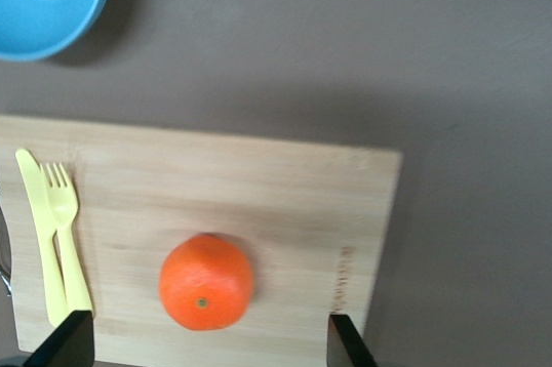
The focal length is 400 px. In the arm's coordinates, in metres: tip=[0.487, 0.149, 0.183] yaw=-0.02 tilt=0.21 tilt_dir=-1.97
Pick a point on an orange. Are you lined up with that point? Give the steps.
Orange: at (206, 276)
Going straight down, the gripper lands at: (239, 203)
Gap right in the picture ≈ -0.021 m
Gap up in the picture ≈ -0.039 m
Picture right, in the arm's axes = (cos(yaw), sin(yaw)) = (cos(-0.02), sin(-0.02)) = (1.000, -0.020)
Picture up, in the arm's axes = (-sin(yaw), cos(yaw)) = (0.020, 1.000)
Move = gap right × picture right + gap up × picture up = -0.021 × (1.000, -0.020) + (-0.039) × (0.020, 1.000) = (-0.022, -0.039) m
New position = tip + move = (0.487, 0.149) + (-0.022, -0.039) = (0.465, 0.110) m
Distance to move = √((-0.022)² + (-0.039)²) = 0.045 m
Lined up (within 0.02 m)? 0.045 ≥ 0.02, so no
